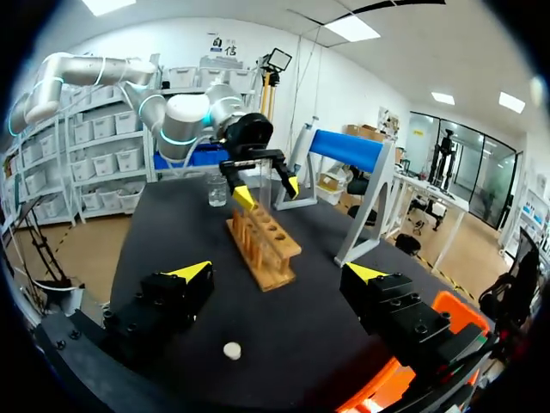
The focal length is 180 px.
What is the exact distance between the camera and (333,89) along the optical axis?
2765 millimetres

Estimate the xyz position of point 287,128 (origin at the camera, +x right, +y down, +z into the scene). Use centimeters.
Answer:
(13.6, -114.9, 270.9)

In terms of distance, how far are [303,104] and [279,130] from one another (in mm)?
623

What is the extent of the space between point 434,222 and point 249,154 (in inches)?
133.82

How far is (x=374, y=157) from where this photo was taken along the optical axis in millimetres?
325

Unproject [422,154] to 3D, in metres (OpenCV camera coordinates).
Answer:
(4.447, -1.452, 4.177)

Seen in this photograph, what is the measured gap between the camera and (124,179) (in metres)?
1.621

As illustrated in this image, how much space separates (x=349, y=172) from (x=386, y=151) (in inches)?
124.07

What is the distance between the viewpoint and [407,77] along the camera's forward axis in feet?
7.723

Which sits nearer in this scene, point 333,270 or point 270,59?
point 333,270

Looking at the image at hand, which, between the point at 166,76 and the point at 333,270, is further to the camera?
the point at 166,76

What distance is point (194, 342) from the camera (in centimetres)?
18.2

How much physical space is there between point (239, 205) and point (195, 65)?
89.25 inches

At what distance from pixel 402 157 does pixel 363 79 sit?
2596mm

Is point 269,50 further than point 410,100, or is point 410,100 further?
point 410,100

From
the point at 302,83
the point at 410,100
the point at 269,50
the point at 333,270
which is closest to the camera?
the point at 333,270

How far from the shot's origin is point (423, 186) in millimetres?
1323

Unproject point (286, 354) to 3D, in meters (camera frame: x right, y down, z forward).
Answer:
(0.011, 0.215, 0.188)

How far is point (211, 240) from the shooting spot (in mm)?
414

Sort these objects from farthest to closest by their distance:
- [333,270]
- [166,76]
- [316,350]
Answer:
[166,76] > [333,270] > [316,350]

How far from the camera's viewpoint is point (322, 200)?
0.695 m

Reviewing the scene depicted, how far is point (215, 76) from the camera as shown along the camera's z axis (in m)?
1.493

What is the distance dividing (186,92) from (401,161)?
14.250 ft
